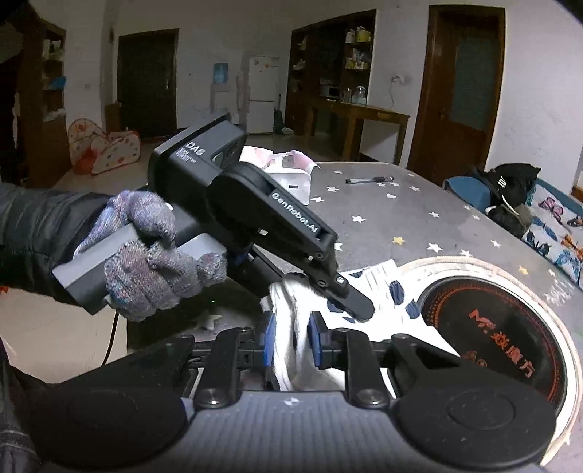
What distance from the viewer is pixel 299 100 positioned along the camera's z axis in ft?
13.258

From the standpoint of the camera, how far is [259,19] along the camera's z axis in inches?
132.65

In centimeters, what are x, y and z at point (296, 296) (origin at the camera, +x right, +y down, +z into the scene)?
(0.4, 2.9, 18.2)

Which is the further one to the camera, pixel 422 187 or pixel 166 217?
pixel 422 187

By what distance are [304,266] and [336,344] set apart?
87 millimetres

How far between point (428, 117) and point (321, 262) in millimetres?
2732

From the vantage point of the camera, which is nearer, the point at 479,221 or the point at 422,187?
the point at 479,221

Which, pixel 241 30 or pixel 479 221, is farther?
pixel 241 30

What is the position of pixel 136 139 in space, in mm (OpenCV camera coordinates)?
(-1868, -1371, 2715)

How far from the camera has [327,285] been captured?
0.605 feet

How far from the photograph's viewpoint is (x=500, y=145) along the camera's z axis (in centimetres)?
153.5

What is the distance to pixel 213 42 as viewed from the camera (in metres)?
3.381

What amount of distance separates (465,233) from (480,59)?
2.455 meters

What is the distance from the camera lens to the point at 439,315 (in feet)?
0.863

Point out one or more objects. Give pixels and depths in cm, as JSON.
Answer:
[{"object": "cooktop", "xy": [503, 328], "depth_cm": 24.4}, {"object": "pen", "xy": [370, 179], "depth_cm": 59.1}, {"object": "table", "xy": [401, 207], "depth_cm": 48.6}, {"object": "pink-and-white cloth", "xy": [288, 171], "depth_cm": 42.2}]

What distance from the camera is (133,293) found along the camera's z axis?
0.484 feet

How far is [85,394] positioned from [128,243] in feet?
0.414

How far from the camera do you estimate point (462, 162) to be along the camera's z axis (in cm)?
201.6
